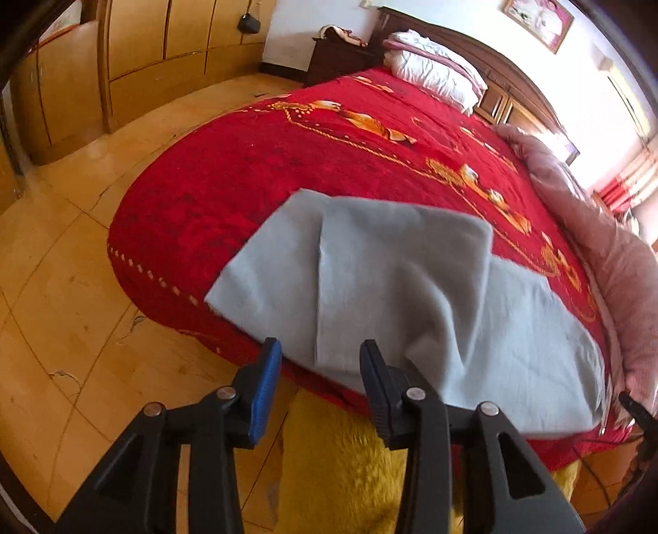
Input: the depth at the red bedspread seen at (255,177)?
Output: approx. 0.223 meters
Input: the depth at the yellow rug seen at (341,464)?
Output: approx. 0.135 meters
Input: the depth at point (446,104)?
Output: approx. 1.049 meters
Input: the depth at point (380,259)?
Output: approx. 0.193 meters
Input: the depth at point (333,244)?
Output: approx. 0.196 meters
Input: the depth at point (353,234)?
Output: approx. 0.199 meters
